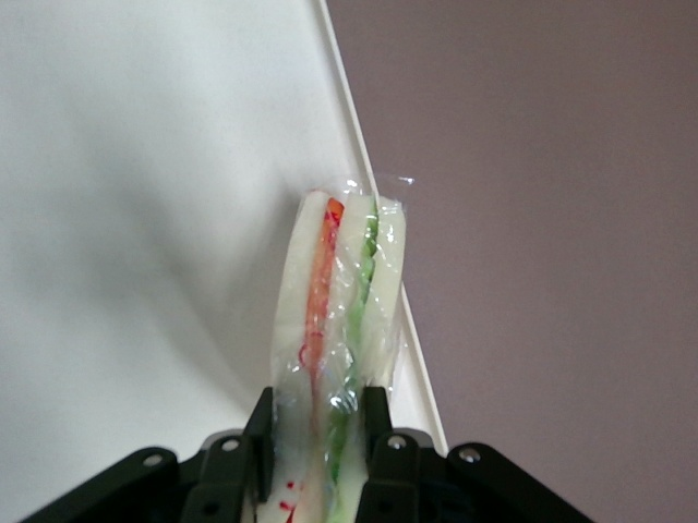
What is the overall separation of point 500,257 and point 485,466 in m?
0.204

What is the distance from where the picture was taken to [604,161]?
0.300 meters

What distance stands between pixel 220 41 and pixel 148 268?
13.4cm

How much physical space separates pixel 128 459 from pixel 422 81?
0.251 m

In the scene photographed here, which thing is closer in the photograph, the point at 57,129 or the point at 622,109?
the point at 57,129

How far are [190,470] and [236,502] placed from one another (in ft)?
0.088

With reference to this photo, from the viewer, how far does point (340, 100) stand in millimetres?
253

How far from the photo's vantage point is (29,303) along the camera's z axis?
21.7cm

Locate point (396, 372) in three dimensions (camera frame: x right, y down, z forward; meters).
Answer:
(0.026, 0.068, 0.261)

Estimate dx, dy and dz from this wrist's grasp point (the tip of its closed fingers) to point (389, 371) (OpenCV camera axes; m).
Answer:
(0.023, -0.013, 0.001)

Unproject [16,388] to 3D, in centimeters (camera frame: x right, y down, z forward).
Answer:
(-17.5, 6.6, 21.6)

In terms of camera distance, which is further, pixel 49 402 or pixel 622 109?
pixel 622 109

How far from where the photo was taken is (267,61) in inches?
9.53

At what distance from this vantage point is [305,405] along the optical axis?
136mm

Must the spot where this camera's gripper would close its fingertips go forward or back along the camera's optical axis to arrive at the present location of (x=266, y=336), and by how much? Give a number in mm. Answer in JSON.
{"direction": "forward", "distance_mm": 91}

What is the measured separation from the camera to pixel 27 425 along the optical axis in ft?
0.714

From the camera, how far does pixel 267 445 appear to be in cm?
12.3

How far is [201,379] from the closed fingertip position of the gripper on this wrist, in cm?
11.3

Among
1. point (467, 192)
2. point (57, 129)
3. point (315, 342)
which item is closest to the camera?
point (315, 342)

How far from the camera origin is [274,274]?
0.807ft

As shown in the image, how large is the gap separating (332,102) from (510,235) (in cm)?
14.6

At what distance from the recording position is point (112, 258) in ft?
0.740

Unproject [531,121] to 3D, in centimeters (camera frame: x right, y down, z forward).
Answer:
(12.1, -9.6, 28.5)

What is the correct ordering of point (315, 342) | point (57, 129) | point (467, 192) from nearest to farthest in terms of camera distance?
point (315, 342) < point (57, 129) < point (467, 192)

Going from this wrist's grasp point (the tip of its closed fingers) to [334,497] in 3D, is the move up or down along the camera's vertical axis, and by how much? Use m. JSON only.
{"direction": "down", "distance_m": 0.022}

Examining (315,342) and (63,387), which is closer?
(315,342)

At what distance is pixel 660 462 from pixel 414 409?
215 millimetres
